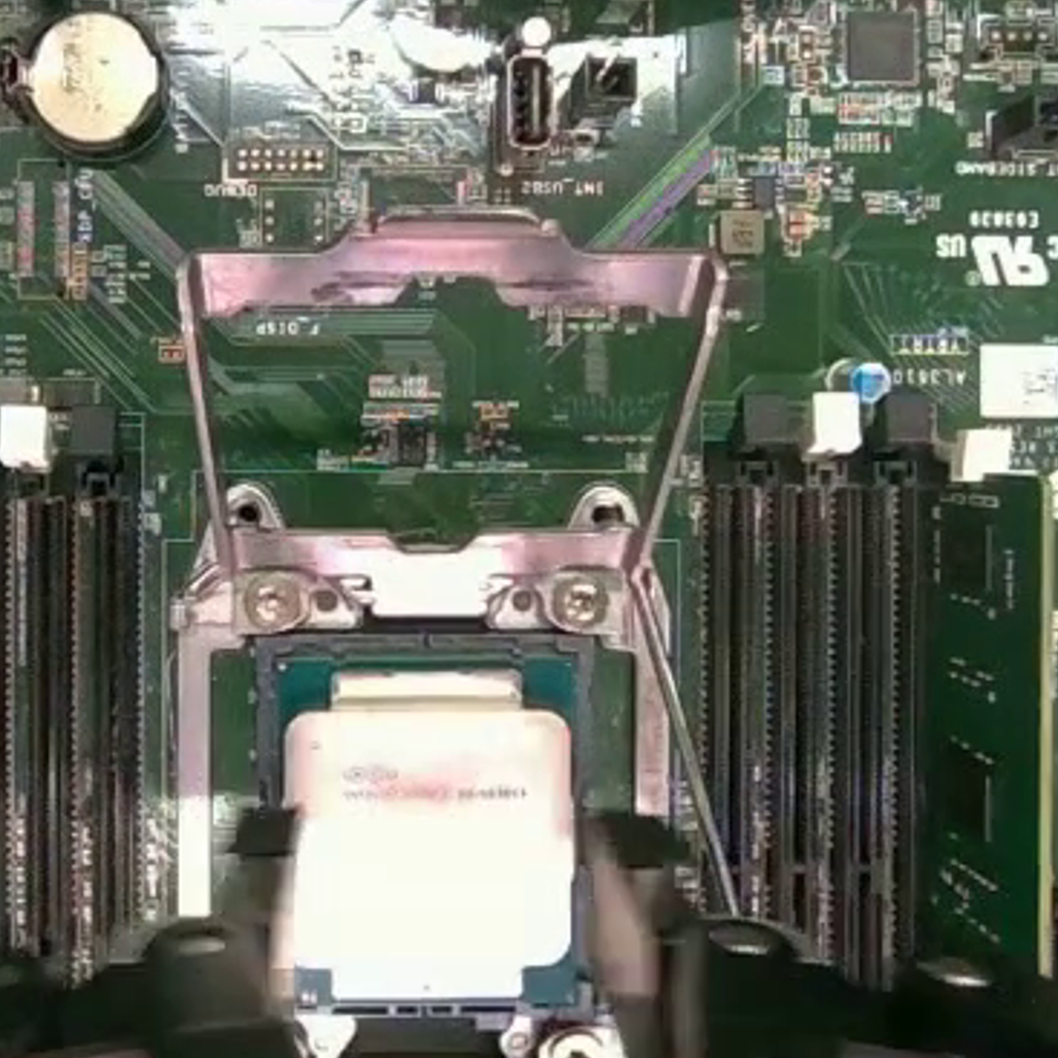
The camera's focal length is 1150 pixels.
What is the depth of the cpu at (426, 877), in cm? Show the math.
Real span ≈ 5.2 cm
Edges: (426, 673), (426, 1007)
Span in pixels = 1007 - 673 = 334 px
Depth = focal length × real span / span in pixels = 1150 × 5.2 / 334 = 17.9 cm
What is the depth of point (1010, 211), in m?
0.180
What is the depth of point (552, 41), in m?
0.179
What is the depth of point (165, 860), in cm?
17.6
